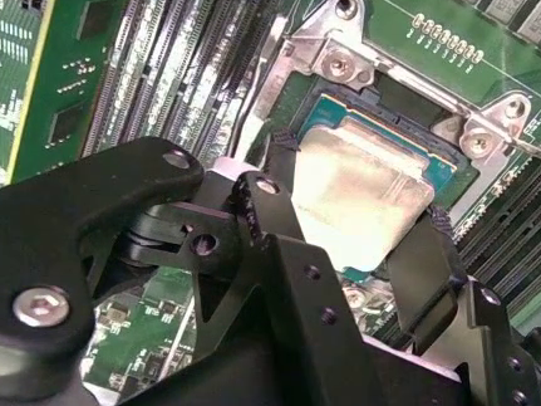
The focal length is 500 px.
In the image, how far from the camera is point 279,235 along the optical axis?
9.2cm

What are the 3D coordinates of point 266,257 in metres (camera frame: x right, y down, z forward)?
(-0.001, 0.010, 0.089)

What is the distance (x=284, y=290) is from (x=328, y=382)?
0.060 feet

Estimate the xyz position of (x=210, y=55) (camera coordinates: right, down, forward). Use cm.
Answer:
(-1.6, -3.9, 13.8)

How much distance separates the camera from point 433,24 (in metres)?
0.127

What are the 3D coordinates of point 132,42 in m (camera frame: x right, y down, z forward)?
(-0.036, -0.042, 0.137)

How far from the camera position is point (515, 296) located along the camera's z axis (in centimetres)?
17.3

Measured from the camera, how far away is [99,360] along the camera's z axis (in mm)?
215

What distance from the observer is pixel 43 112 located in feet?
0.399

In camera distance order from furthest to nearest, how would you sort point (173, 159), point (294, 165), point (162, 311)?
1. point (162, 311)
2. point (294, 165)
3. point (173, 159)

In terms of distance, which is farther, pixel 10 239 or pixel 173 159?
pixel 173 159

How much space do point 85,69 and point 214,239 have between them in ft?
0.188

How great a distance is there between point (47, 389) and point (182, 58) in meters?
0.099

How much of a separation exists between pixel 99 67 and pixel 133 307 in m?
0.098

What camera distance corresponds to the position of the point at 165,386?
0.065 m

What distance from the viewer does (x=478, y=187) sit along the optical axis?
0.493 feet

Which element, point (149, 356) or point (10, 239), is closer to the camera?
point (10, 239)

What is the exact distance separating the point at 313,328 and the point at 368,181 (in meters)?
0.075

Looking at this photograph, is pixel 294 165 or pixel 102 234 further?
pixel 294 165

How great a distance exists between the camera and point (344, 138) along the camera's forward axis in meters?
0.135

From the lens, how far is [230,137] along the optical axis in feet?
0.493

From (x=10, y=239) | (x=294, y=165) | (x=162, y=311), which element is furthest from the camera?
(x=162, y=311)

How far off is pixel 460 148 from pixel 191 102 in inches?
3.11
